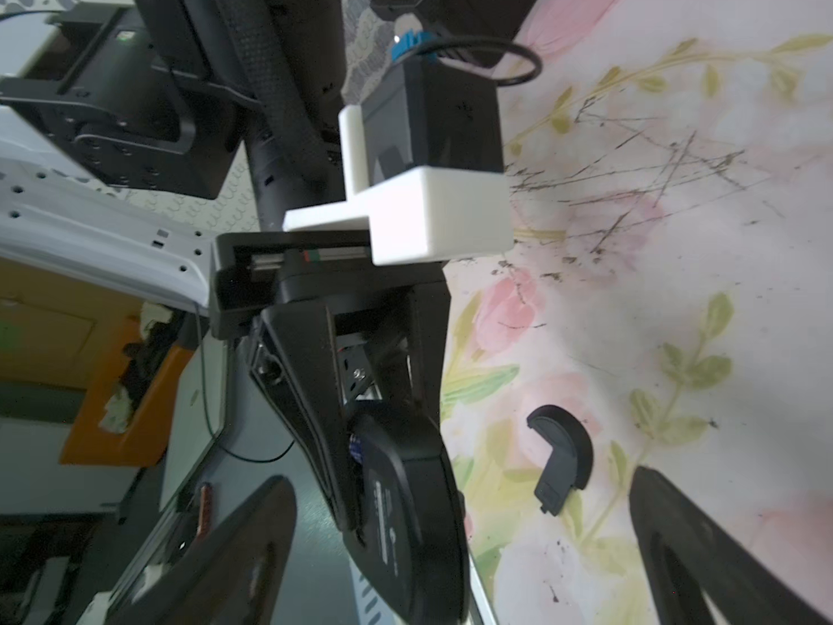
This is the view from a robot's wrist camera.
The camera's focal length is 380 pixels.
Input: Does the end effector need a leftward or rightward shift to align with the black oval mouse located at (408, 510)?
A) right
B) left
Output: B
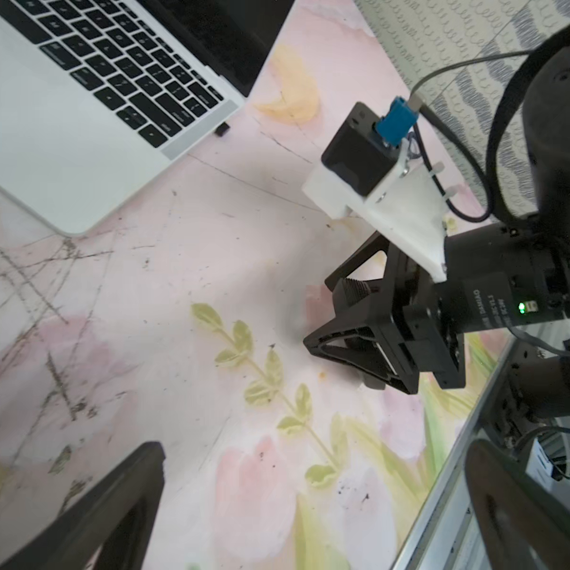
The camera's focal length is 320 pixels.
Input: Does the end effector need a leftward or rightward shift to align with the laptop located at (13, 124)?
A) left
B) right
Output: A
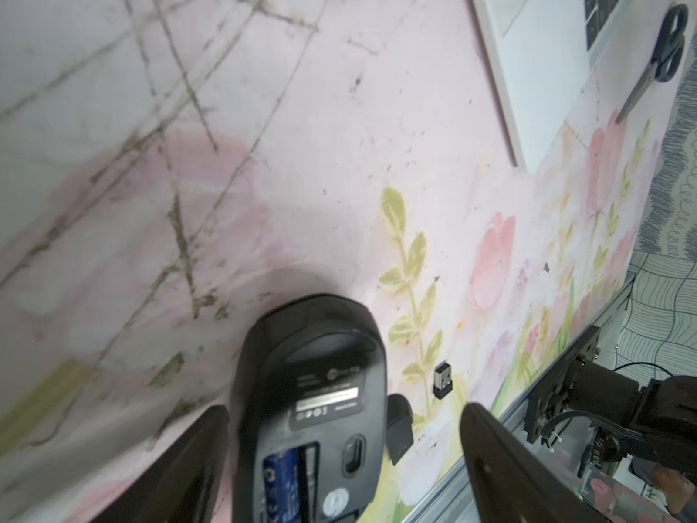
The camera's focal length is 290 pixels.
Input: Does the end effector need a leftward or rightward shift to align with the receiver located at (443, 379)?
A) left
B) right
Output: B
